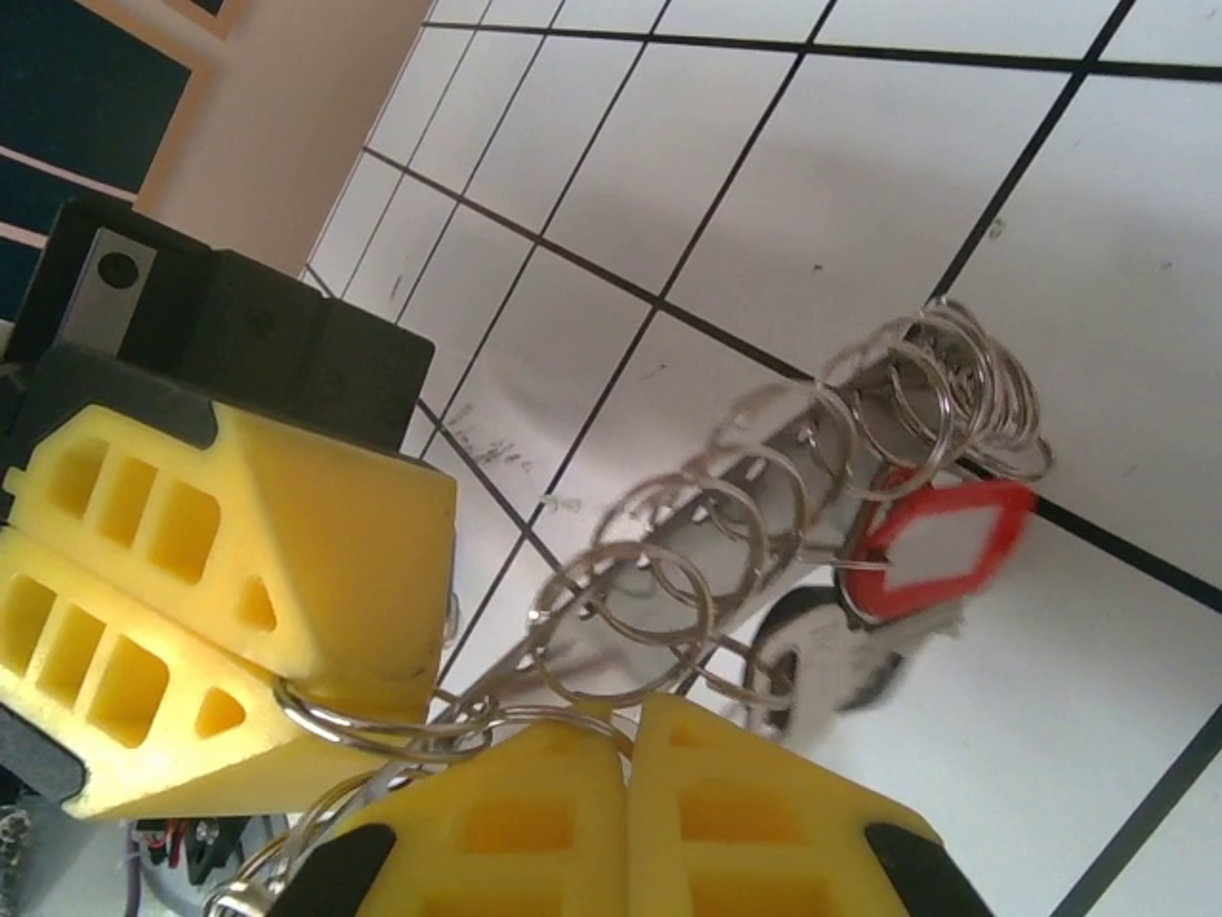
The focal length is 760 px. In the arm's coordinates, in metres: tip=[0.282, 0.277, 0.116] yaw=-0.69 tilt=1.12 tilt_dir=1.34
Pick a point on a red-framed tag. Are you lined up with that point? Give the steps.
Red-framed tag: at (940, 547)
Going straight down, the gripper lands at: (963, 784)
Gap right in the picture ≈ 0.016 m, after correcting for the viewing angle (in raw pixels, the point is left of the landing spot)
Gap up in the picture ≈ 0.042 m
Picture right, in the arm's axes = (cos(yaw), sin(yaw)) = (cos(-0.69), sin(-0.69)) = (0.771, -0.637)
Picture up, in the arm's axes = (-sin(yaw), cos(yaw)) = (0.637, 0.771)
Move = gap right × picture right + gap up × picture up = 0.016 × (0.771, -0.637) + 0.042 × (0.637, 0.771) = (0.039, 0.022) m
New position = tip + move = (0.282, 0.277) + (0.039, 0.022) = (0.321, 0.299) m
Distance to move = √(0.039² + 0.022²) = 0.045 m
Lined up (within 0.02 m)? 0.045 ≥ 0.02, so no
